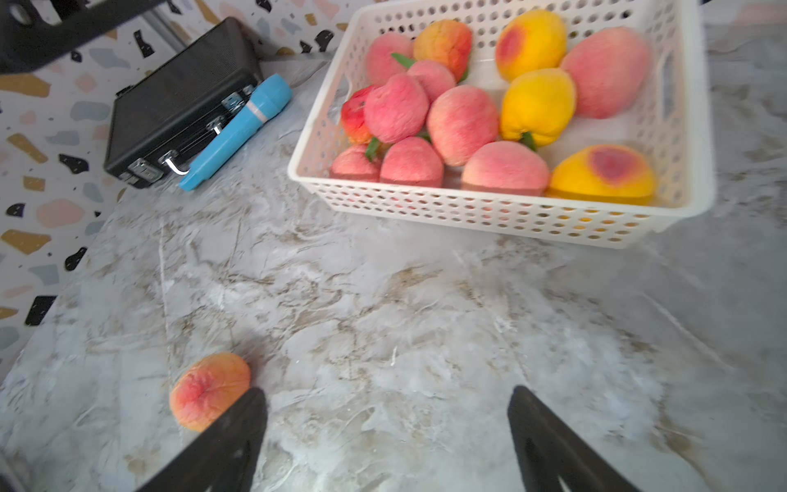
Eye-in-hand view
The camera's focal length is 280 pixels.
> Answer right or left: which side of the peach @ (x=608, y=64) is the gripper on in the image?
left
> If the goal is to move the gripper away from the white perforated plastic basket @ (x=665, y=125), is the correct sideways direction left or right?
left
